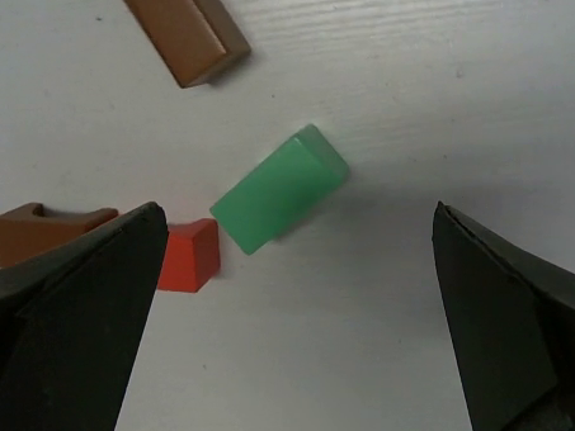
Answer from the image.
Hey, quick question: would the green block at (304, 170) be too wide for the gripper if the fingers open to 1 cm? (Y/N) Y
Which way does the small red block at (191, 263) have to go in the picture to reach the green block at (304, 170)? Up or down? up
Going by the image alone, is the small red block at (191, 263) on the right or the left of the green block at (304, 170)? left
